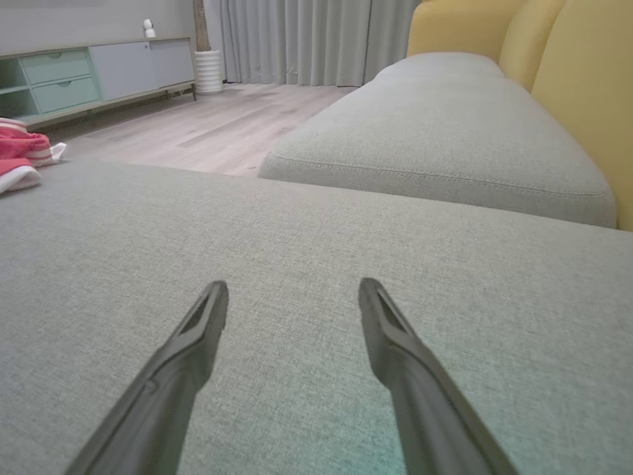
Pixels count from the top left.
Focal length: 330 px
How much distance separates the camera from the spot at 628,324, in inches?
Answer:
From where the picture was taken, the spot at 628,324 is about 7.2 in away.
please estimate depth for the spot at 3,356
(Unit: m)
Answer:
The spot at 3,356 is at a depth of 0.148 m.
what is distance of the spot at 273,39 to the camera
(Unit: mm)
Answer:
In camera coordinates, the spot at 273,39 has a depth of 3562 mm.
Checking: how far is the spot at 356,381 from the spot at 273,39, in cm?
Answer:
The real-world distance between the spot at 356,381 and the spot at 273,39 is approximately 407.2 cm.
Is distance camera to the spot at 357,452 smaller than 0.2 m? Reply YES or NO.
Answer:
YES
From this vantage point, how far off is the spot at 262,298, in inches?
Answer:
The spot at 262,298 has a depth from the camera of 7.3 in.
